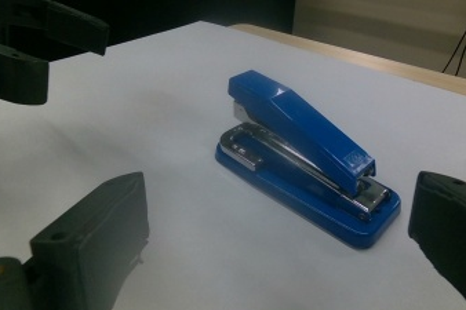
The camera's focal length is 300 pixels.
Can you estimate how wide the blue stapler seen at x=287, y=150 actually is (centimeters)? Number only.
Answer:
5.7
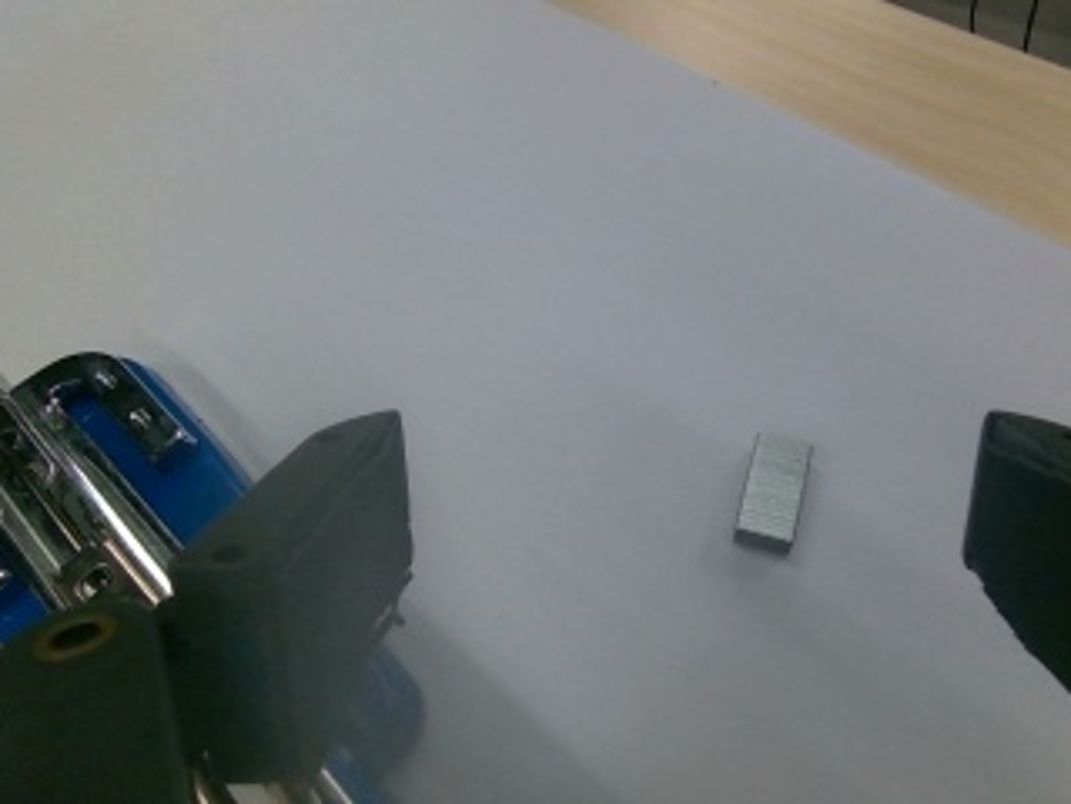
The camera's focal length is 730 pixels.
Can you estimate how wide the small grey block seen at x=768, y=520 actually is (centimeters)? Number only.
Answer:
1.1
